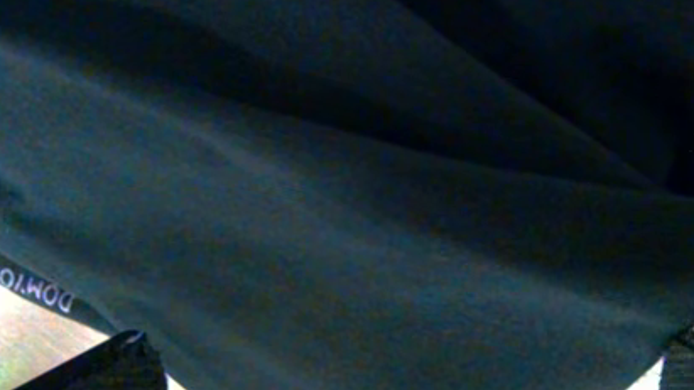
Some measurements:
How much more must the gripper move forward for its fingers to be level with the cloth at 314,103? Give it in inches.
1.5 inches or so.
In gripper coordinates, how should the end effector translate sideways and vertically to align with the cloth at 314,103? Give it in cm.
Move 2.0 centimeters to the left and 3.4 centimeters up.
